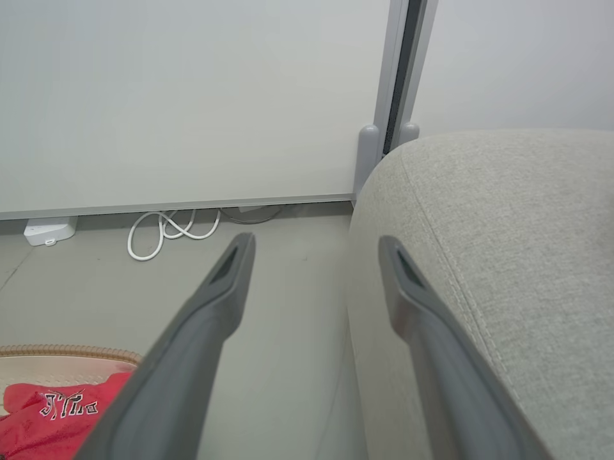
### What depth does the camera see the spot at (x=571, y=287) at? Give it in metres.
0.169 m.

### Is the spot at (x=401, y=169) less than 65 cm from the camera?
Yes.

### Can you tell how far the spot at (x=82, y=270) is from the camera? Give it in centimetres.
64.0 cm.

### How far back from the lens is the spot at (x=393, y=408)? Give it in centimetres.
22.8 cm.

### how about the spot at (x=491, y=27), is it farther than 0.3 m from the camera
Yes.

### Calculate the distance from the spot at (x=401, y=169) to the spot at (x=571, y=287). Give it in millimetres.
182 mm.

